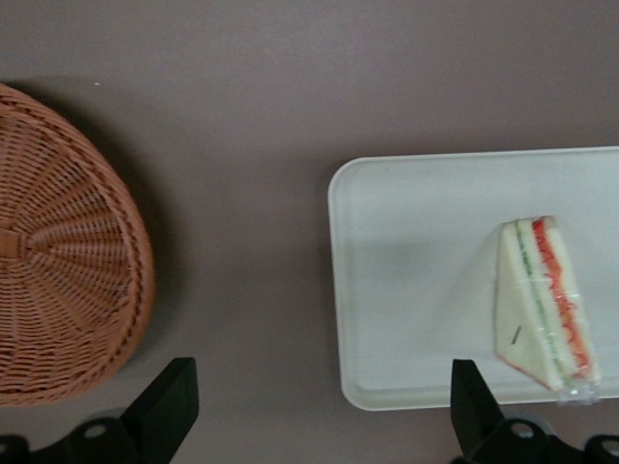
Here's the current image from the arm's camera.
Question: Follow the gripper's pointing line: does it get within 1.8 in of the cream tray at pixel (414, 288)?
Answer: no

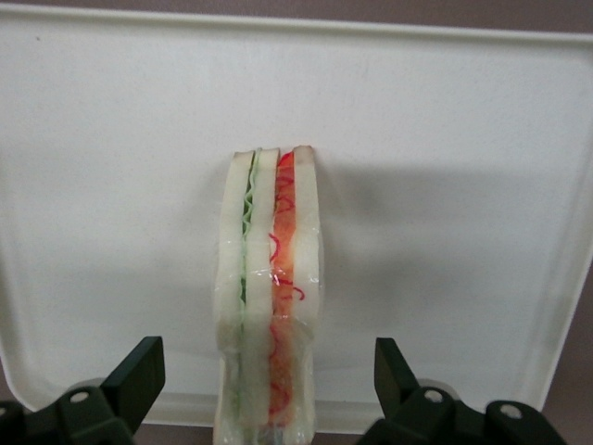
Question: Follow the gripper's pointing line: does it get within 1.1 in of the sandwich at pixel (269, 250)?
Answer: no

